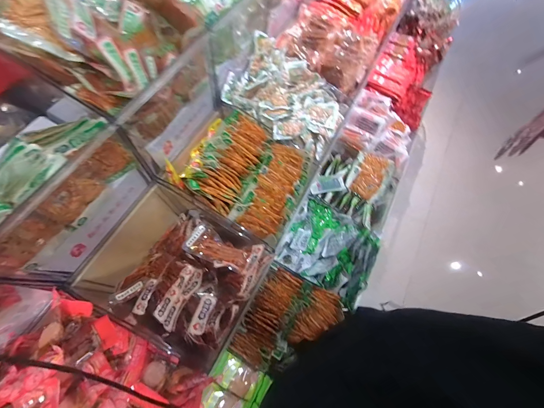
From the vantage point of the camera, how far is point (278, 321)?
0.627 meters

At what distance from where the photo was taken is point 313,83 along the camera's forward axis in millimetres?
697

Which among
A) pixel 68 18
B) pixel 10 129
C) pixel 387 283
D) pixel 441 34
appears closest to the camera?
pixel 68 18

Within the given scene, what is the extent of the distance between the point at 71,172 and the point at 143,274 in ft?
1.026

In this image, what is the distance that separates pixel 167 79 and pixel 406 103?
96.7cm

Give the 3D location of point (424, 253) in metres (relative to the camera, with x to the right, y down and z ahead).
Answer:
(1.033, 0.339, 1.635)

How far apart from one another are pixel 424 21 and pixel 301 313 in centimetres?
161.6

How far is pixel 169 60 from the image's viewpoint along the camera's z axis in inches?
15.65

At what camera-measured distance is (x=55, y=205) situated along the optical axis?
334mm

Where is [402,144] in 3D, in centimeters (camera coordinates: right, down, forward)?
(48.4, -22.2, 89.3)

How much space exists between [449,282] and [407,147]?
1.273m

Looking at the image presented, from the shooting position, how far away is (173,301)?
1.592ft

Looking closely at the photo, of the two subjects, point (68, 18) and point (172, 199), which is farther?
point (172, 199)

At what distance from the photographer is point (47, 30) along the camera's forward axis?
312 mm

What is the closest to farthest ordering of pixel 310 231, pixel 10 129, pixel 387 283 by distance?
pixel 10 129
pixel 310 231
pixel 387 283

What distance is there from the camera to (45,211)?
32.7cm

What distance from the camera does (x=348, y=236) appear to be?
2.471 ft

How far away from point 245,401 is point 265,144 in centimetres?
65.2

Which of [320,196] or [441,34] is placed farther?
[441,34]

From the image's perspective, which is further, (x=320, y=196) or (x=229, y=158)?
(x=320, y=196)

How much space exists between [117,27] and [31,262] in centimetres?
38.3

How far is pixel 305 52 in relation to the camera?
733mm

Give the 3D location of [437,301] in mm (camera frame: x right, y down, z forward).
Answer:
(1168, 685, 1701)
